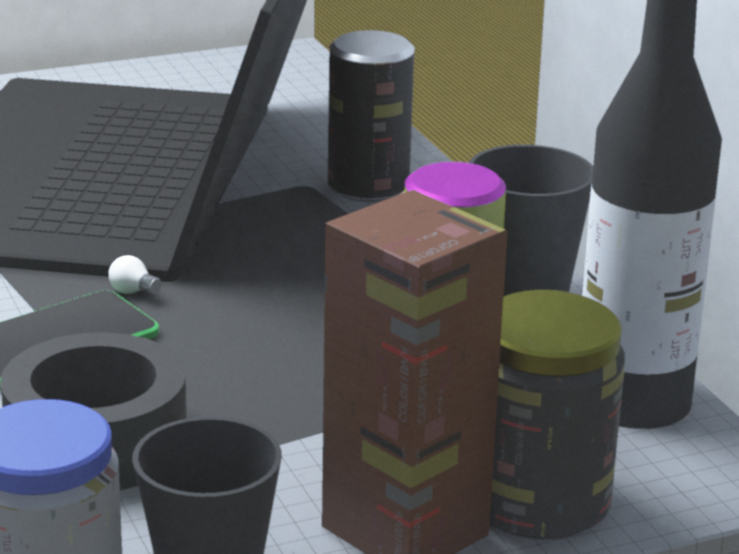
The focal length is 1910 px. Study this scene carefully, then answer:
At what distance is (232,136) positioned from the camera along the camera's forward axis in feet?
4.471

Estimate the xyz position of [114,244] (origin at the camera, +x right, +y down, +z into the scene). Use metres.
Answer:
(-0.188, -0.024, 1.404)

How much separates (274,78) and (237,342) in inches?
14.72

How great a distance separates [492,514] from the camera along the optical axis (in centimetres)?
109.9

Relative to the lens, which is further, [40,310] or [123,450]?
[40,310]

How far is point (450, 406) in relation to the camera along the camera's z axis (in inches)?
40.65

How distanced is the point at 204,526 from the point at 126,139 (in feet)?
2.078

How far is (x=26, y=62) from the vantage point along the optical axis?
1.776 metres

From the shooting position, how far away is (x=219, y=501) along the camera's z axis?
99.6 centimetres

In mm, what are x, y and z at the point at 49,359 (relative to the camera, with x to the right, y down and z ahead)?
(-198, 51, 1180)

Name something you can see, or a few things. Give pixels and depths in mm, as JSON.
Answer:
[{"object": "box", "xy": [410, 375], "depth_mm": 1004}, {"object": "cup", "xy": [540, 217], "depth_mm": 1287}]

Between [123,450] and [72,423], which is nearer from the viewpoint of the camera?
[72,423]

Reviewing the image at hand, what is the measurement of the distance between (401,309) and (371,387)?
5.9 cm

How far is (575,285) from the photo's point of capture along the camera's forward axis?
54.66 inches

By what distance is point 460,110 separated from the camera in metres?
4.054

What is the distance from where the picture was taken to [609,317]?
1.083 metres

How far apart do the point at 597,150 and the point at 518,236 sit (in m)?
0.150

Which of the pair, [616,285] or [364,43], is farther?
[364,43]
